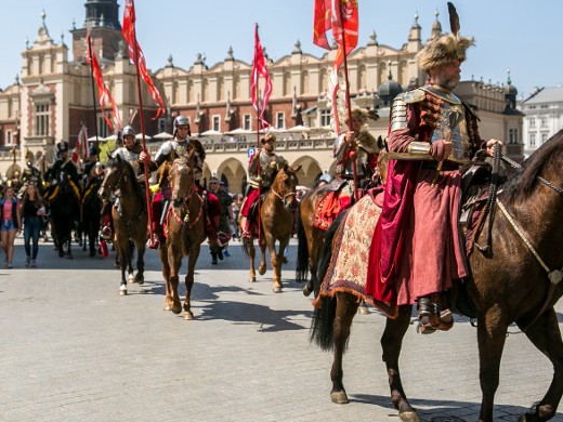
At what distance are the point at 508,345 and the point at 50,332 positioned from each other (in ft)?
17.2

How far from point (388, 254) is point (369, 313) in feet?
18.8

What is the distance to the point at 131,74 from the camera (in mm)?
78783

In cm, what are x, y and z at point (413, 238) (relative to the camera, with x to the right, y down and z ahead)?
(92, 19, 550)

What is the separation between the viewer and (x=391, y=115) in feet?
19.1

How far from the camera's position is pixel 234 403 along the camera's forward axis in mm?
6154

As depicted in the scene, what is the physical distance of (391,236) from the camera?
5.56 metres

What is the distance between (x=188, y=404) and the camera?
612 centimetres

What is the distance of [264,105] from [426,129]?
21.2 meters

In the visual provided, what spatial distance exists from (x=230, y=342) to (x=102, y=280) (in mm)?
6903

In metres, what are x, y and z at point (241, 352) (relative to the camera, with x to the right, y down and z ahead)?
(-0.41, 1.46, 8.18)

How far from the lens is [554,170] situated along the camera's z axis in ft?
16.8

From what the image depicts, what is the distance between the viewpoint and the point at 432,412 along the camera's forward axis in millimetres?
6028

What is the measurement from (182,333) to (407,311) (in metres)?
4.05

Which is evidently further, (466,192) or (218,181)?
(218,181)

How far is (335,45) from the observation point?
9.35 metres

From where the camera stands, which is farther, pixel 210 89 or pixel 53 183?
pixel 210 89

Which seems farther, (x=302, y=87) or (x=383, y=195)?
(x=302, y=87)

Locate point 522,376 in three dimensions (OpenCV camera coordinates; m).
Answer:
(2.17, 1.49, 7.22)

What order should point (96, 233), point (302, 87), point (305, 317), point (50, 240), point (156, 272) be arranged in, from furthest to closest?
1. point (302, 87)
2. point (50, 240)
3. point (96, 233)
4. point (156, 272)
5. point (305, 317)

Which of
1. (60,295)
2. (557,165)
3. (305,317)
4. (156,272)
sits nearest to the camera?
(557,165)

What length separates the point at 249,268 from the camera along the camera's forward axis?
54.9 ft

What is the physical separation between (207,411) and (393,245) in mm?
1880
